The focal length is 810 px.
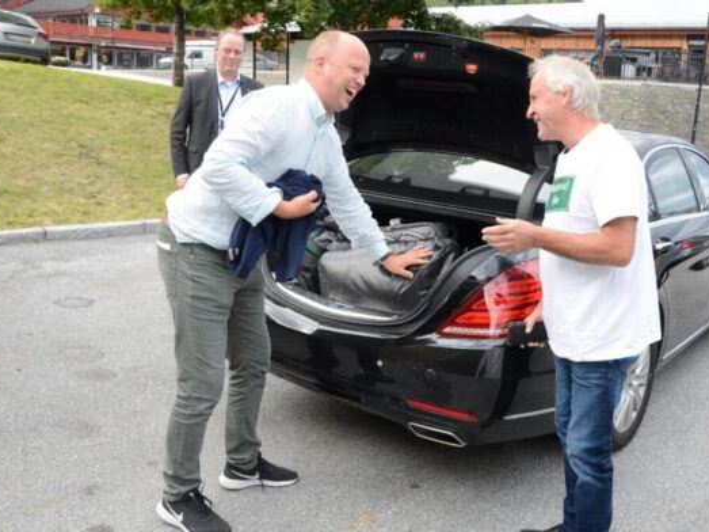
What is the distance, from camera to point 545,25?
1100 inches

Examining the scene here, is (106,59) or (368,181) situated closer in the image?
(368,181)

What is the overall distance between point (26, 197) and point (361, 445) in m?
6.55

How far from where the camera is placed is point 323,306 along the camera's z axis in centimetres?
384

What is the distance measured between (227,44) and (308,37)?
9.75 m

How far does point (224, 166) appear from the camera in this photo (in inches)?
108

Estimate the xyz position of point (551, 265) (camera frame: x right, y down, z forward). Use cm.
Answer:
(67, 0, 274)

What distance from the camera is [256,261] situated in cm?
293

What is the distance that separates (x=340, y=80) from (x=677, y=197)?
2672mm

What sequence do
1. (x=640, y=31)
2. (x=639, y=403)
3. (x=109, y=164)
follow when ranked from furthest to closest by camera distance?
(x=640, y=31)
(x=109, y=164)
(x=639, y=403)

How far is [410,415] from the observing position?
3.42 metres

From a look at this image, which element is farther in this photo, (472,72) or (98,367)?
(98,367)

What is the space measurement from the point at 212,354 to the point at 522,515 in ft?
4.80

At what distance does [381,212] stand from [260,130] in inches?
82.3

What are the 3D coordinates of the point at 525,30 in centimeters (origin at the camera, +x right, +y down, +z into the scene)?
(605, -833, 2864)

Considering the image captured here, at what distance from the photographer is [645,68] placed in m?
29.2

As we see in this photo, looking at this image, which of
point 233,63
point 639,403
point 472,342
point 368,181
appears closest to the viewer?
point 472,342

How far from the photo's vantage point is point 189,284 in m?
2.96

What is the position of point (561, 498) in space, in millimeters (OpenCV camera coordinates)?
(906, 1015, 3524)

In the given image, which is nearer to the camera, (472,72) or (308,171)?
(308,171)

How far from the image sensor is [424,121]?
175 inches

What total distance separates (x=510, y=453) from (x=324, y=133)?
6.21 feet

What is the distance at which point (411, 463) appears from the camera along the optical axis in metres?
3.84
